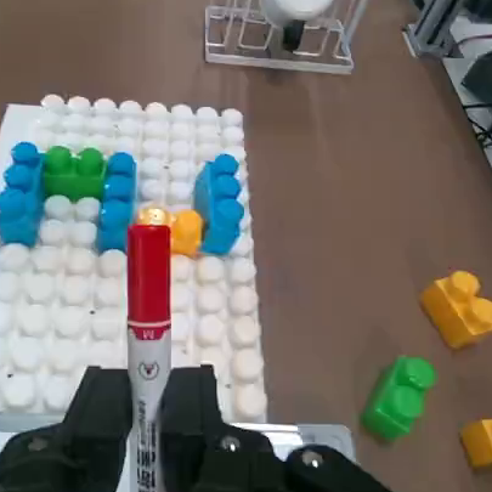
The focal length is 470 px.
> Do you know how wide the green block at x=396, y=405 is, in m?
0.05m
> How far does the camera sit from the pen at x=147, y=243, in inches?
5in
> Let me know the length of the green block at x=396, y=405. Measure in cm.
8cm
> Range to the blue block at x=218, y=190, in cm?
46cm
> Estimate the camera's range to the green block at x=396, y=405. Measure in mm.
383mm
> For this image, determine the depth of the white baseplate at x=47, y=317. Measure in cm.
42cm
